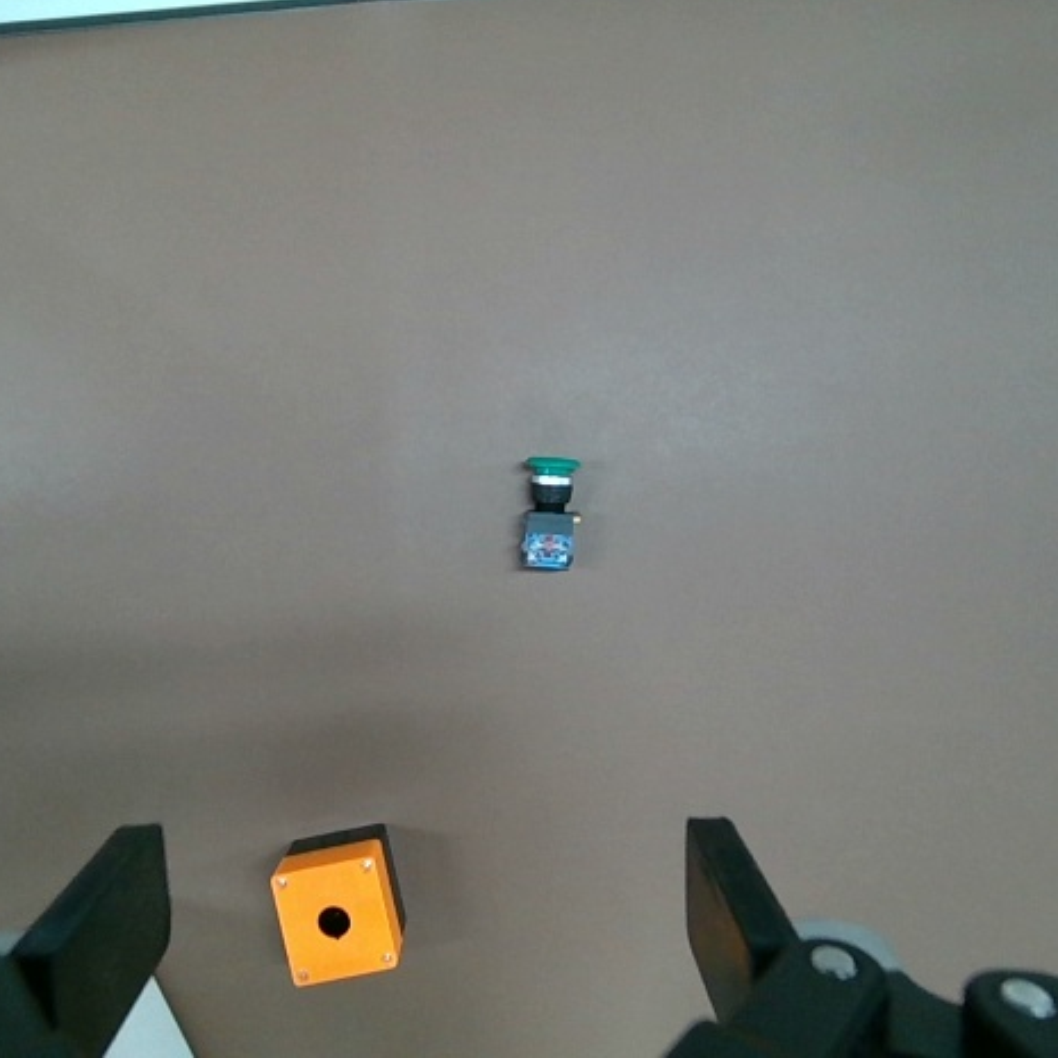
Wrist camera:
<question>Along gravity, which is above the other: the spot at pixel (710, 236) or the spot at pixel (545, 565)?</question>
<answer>The spot at pixel (545, 565).</answer>
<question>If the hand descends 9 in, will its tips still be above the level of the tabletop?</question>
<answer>Yes.</answer>
